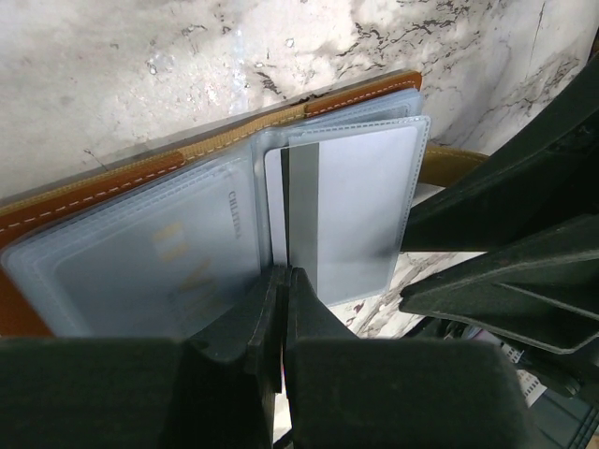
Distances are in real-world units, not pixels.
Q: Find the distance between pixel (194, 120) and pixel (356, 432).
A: 9.0 cm
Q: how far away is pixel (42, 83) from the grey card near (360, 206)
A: 10.2 cm
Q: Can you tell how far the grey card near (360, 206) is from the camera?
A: 14.0 cm
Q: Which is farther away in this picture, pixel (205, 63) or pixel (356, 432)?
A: Pixel (205, 63)
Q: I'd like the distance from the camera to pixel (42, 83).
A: 7.4 cm
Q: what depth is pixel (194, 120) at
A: 9.9 cm
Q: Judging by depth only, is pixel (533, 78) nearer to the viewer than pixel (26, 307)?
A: No
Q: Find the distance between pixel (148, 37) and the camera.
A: 8.2 cm
